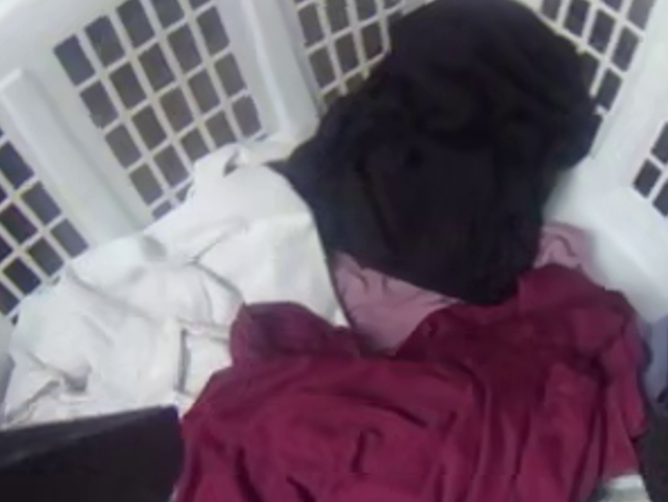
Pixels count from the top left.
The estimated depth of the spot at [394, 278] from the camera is 19.9 in.
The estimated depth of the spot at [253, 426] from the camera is 16.5 in.
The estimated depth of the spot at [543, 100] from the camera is 20.0 in.
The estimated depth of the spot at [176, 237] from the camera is 20.9 in.
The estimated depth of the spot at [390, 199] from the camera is 19.9 in.
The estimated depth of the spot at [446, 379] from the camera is 15.2 in.
